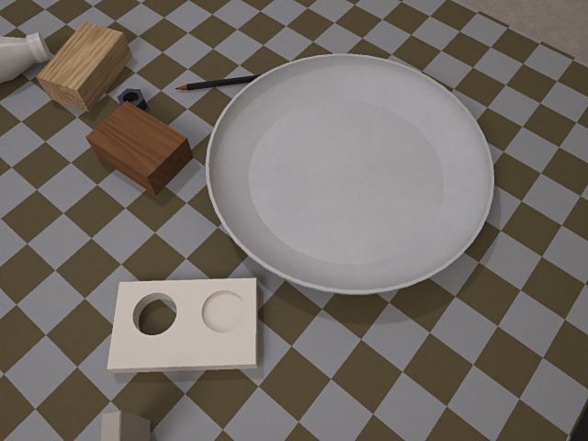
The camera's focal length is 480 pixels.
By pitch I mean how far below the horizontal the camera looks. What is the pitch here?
62 degrees.
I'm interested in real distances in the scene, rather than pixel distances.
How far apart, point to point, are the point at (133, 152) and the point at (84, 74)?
11.8 cm.
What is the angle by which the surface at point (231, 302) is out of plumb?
90 degrees.
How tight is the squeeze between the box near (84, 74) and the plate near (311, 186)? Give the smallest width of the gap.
15.1 cm.
